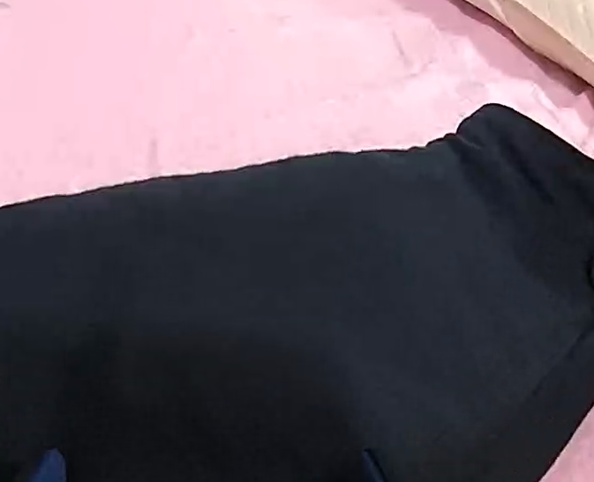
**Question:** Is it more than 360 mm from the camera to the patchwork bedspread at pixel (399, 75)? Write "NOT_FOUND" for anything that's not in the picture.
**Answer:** NOT_FOUND

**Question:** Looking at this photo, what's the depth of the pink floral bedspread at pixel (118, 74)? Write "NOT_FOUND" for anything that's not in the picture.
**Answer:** 268 mm

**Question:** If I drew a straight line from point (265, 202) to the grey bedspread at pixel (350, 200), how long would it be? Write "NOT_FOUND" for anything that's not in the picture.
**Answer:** NOT_FOUND

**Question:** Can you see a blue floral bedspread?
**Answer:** no

